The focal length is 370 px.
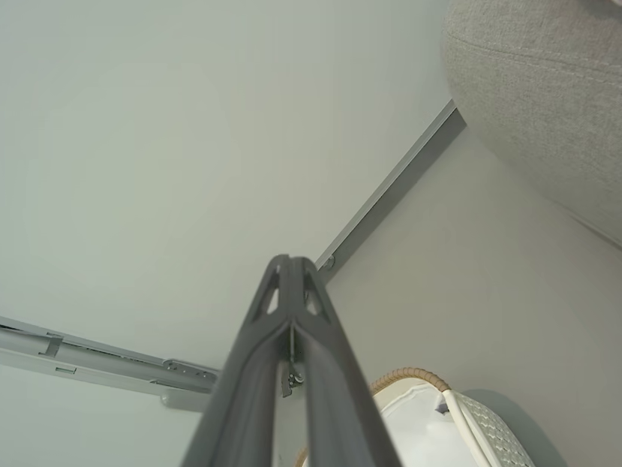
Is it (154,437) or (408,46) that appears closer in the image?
(408,46)

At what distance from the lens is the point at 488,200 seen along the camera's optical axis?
0.615 meters

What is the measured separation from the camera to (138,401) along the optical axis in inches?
28.19

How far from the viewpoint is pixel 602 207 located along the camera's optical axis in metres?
0.266

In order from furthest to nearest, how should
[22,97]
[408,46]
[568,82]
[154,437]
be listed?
[154,437], [408,46], [22,97], [568,82]

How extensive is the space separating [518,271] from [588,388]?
0.537 feet

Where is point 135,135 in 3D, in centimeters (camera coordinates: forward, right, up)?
(57.0, -28.3, 15.8)

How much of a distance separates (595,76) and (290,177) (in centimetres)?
51.0

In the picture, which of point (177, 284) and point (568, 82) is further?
point (177, 284)

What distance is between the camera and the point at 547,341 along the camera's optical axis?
1.538 ft

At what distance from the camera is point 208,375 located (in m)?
0.918

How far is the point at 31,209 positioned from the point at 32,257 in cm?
10.9

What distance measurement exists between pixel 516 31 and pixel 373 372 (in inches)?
22.22

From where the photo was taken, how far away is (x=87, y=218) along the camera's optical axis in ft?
2.051

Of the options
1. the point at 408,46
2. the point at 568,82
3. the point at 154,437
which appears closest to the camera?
the point at 568,82

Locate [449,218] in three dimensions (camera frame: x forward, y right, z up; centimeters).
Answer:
(66.5, 24.0, 2.5)

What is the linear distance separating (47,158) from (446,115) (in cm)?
68.2

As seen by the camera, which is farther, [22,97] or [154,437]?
[154,437]

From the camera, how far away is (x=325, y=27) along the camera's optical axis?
55.2 centimetres

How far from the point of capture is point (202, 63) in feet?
1.764

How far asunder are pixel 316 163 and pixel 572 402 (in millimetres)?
490

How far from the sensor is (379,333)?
0.688 meters

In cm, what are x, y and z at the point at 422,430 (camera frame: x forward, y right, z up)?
(47.7, 14.2, -25.2)
